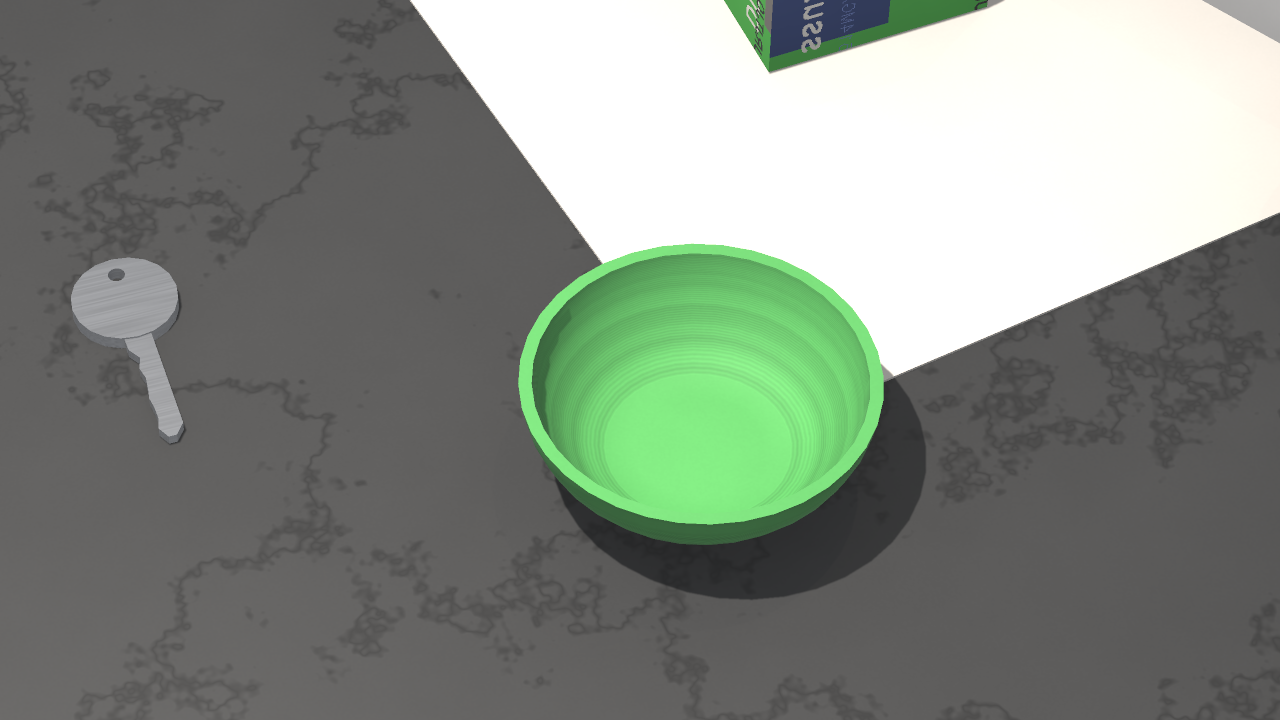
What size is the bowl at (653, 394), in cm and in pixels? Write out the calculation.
Physical span ~ 8.1 cm
Edge pixels: (520, 394), (882, 394)
Span in the image = 882 - 520 = 362 px
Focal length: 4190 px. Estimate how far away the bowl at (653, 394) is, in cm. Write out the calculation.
Distance = focal length * physical span / span in the image = 4190 * 8.1 / 362 = 93.8 cm
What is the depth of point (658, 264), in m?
0.966
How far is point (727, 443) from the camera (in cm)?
96.0
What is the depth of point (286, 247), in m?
1.002
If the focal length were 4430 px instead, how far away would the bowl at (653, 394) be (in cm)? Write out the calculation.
Distance = focal length * physical span / span in the image = 4430 * 8.1 / 362 = 99.1 cm
